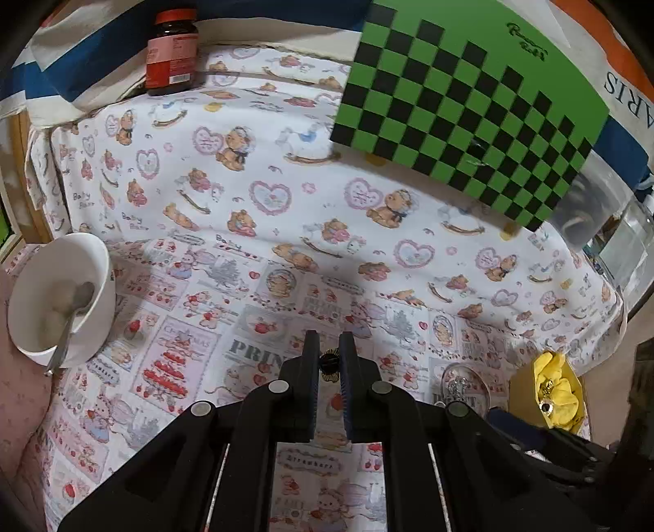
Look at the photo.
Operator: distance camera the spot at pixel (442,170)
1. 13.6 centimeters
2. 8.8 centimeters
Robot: 1
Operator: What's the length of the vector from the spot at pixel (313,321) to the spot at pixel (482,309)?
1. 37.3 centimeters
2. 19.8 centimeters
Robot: 2
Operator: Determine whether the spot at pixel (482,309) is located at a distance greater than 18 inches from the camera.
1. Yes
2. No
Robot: 2
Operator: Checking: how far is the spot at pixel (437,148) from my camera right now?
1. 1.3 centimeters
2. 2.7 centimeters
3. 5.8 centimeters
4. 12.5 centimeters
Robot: 4
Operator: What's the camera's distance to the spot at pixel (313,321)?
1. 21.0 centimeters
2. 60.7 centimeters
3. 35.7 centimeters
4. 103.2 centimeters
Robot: 1
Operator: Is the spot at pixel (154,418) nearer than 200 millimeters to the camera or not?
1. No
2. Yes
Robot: 2
